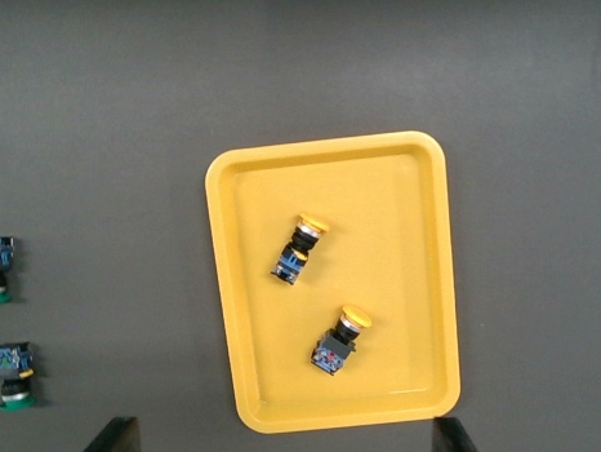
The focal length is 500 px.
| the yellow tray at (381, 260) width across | 266 mm |
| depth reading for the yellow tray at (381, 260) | 590 mm |
